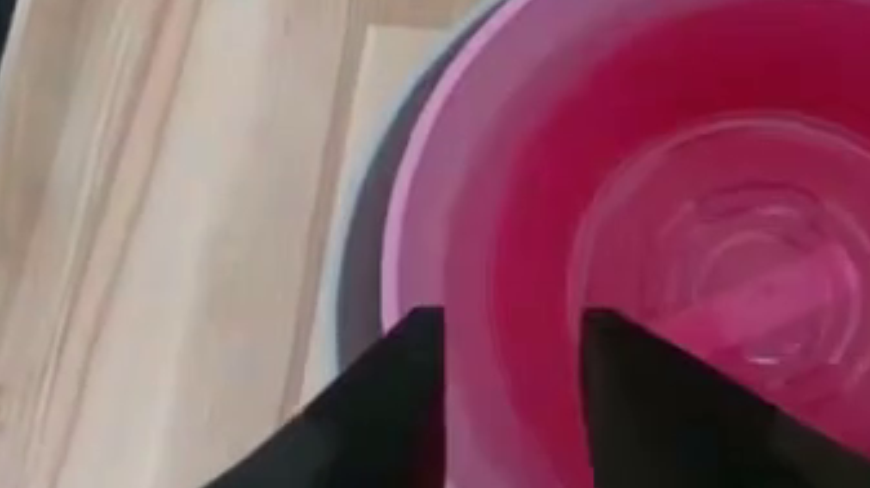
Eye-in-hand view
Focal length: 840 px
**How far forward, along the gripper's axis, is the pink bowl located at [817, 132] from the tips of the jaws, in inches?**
4.0 in

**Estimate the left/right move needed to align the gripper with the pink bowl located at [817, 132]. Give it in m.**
right by 0.083 m

